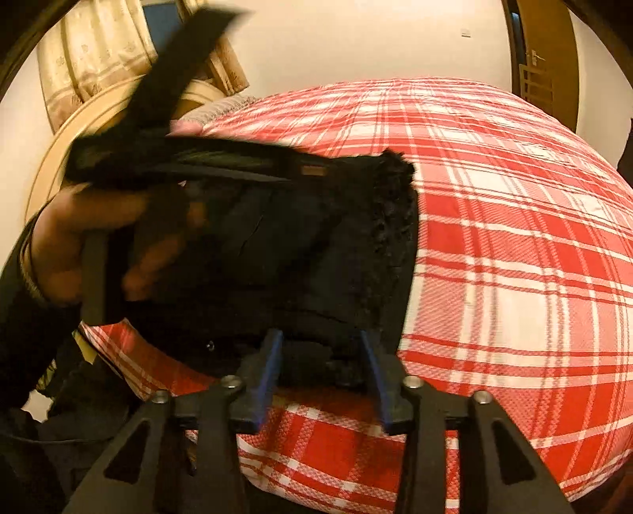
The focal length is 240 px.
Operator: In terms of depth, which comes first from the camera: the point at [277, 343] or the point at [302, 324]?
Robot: The point at [277, 343]
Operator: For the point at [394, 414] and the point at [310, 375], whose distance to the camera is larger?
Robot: The point at [310, 375]
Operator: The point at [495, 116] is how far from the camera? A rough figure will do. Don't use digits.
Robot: Three hundred seventy-five millimetres
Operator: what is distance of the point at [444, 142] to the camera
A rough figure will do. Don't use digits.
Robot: Two hundred ninety-three millimetres
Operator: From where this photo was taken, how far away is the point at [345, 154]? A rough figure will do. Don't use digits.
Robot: Three hundred fourteen millimetres
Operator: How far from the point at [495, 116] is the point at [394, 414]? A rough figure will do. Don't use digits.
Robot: Six hundred fifty-eight millimetres
